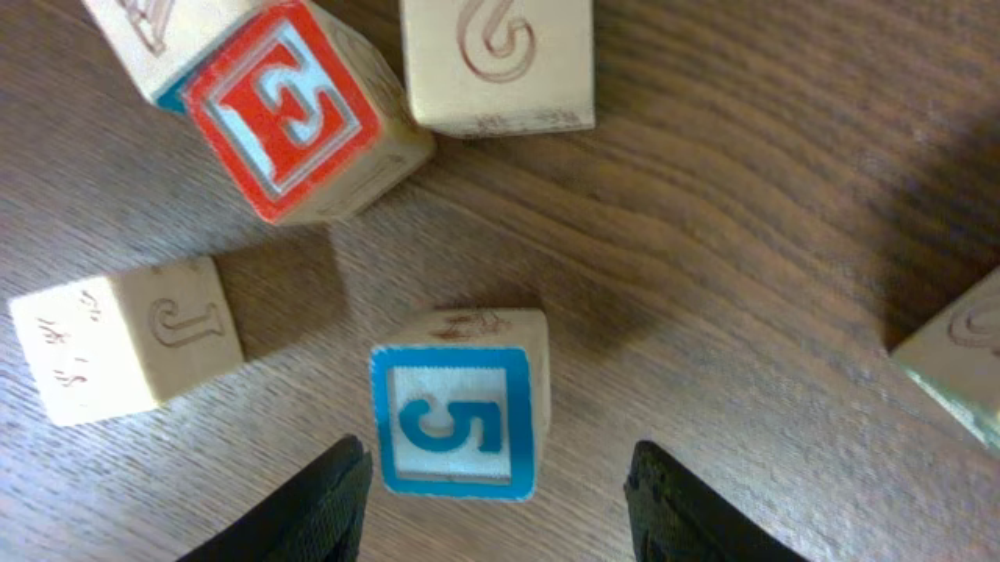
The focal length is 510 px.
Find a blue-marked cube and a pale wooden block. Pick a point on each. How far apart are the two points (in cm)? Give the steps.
Blue-marked cube: pixel (460, 369), depth ~ 9.1 cm
Pale wooden block: pixel (127, 334), depth ~ 10.4 cm
Gap in the image plane ~ 7.0 cm
Depth gap = 10.4 - 9.1 = 1.3 cm
Straight-line distance = sqrt(gap in the image plane**2 + depth gap**2) = sqrt(7.0**2 + 1.3**2) = 7.1 cm
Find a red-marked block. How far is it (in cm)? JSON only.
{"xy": [297, 106], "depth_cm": 8.8}
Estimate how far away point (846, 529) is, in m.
0.112
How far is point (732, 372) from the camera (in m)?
0.111
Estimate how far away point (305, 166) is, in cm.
9.0
